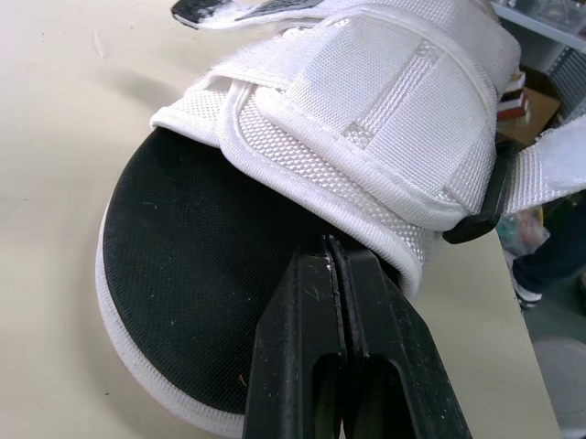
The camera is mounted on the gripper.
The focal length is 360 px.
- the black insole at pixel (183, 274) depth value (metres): 0.095
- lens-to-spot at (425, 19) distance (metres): 0.101
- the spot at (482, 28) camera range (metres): 0.110
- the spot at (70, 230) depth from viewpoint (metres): 0.093
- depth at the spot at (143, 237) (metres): 0.095
